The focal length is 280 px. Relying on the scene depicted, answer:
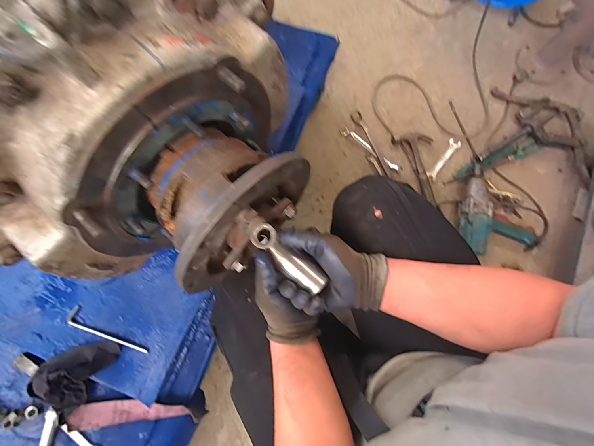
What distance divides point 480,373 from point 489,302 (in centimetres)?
8.2

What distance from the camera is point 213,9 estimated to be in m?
0.345

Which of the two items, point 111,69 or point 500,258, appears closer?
point 111,69

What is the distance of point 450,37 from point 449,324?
3.546ft

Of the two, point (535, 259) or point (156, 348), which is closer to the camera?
point (156, 348)

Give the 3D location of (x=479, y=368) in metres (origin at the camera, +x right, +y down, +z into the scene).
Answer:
(0.211, 0.168, 0.326)

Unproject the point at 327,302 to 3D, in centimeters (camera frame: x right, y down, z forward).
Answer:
(4.4, 11.5, 40.6)

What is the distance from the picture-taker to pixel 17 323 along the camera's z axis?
587 millimetres

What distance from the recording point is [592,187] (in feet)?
2.871

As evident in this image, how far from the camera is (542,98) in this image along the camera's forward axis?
36.94 inches

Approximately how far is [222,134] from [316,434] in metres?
0.430

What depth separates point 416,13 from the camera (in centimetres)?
104.0

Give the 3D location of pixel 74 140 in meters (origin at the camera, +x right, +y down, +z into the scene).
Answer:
(-0.210, -0.078, 0.265)

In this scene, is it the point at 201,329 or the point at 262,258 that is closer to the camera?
the point at 262,258

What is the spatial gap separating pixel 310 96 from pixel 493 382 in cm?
68.7

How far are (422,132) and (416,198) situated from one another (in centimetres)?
62.7

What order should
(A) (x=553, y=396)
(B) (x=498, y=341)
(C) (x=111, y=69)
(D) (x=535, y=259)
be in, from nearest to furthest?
(A) (x=553, y=396) → (C) (x=111, y=69) → (B) (x=498, y=341) → (D) (x=535, y=259)

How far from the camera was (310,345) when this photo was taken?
1.328 ft

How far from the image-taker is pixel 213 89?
344 mm

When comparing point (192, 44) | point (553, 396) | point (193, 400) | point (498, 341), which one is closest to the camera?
point (553, 396)

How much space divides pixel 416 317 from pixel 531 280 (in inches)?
5.59

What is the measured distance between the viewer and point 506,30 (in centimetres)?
100.0

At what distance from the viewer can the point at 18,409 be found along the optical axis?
1.870 ft
